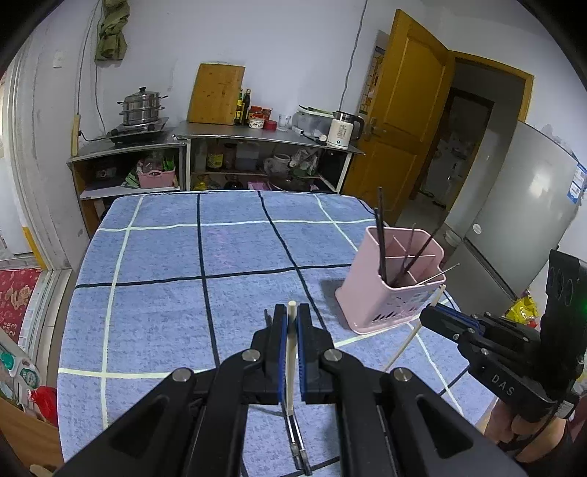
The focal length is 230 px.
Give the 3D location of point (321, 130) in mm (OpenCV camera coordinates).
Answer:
(218, -842, 1392)

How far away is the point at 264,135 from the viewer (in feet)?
3.908

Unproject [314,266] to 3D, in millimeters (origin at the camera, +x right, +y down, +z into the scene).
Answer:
(45, 26, 426)

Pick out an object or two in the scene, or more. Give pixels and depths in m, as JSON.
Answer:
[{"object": "small stove", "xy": [138, 128], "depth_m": 0.852}]

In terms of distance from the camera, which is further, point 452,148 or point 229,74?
point 452,148

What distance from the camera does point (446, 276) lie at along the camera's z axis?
1.107 m

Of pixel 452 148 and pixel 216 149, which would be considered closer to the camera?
pixel 216 149

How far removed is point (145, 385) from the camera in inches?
7.82

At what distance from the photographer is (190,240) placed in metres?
0.413

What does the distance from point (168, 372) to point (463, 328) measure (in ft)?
1.029

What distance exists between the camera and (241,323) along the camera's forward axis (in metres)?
0.307

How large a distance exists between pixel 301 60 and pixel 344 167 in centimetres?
88.8

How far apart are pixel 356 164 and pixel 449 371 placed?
152.4 centimetres

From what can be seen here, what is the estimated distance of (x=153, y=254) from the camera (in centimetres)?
36.1

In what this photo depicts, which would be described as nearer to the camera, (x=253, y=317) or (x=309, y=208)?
(x=253, y=317)

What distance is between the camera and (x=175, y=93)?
1084mm

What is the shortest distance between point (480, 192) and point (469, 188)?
17.3 cm

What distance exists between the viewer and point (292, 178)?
57.99 inches
